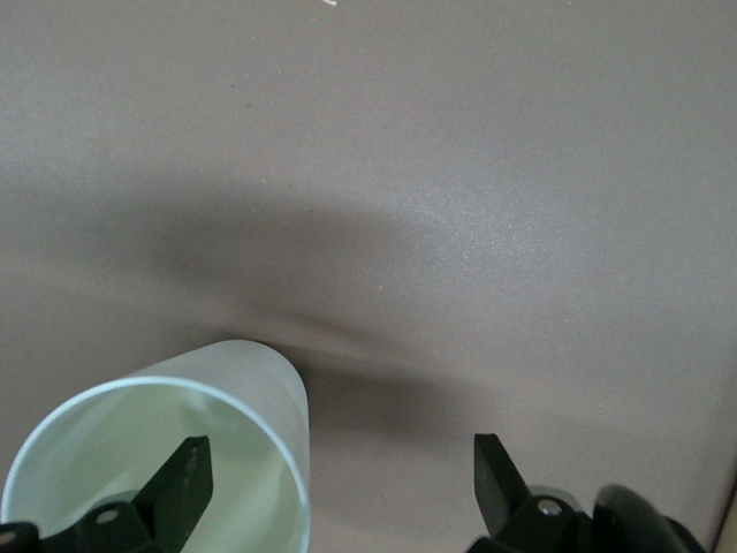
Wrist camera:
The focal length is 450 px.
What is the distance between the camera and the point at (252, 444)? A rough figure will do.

about 19 cm

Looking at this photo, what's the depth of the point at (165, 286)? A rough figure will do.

about 19 cm

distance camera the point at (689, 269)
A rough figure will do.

about 19 cm

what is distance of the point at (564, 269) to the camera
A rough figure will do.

about 19 cm

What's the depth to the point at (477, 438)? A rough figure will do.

about 14 cm

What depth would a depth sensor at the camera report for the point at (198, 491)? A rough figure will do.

about 14 cm

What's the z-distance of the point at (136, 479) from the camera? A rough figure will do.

about 15 cm

